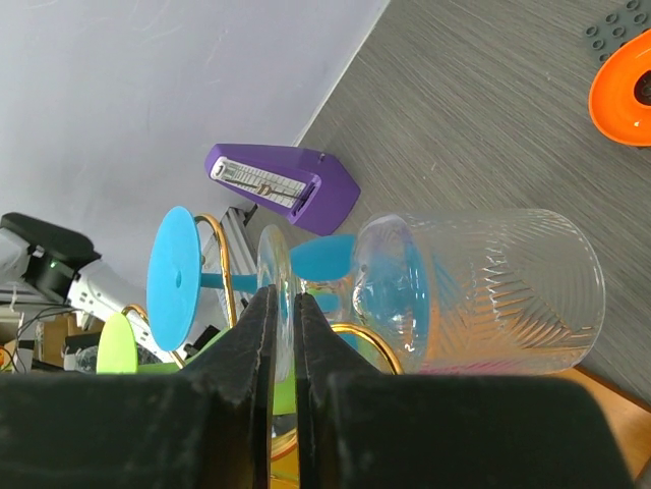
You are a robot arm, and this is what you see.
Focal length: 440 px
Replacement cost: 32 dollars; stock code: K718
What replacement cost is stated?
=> The stated replacement cost is 32 dollars.
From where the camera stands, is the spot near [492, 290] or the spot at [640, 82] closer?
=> spot near [492, 290]
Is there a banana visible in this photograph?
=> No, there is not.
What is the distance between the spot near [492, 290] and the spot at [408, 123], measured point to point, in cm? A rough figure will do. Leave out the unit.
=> 45
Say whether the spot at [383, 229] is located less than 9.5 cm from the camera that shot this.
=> no
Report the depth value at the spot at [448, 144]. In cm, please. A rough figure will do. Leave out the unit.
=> 53
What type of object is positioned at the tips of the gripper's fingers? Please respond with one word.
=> Glass
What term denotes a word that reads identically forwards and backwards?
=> A palindrome
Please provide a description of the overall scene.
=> A dark two-fingered gripper is positioned at a clear, patterned stemmed glass, close to blue and green plastic items and curved gold-coloured wire. A purple metronome stands on a grey wood-grain surface next to a pale wall, and an orange dish lies near a grey studded piece. Part of a white and black robotic arm and some cables appear at the left.
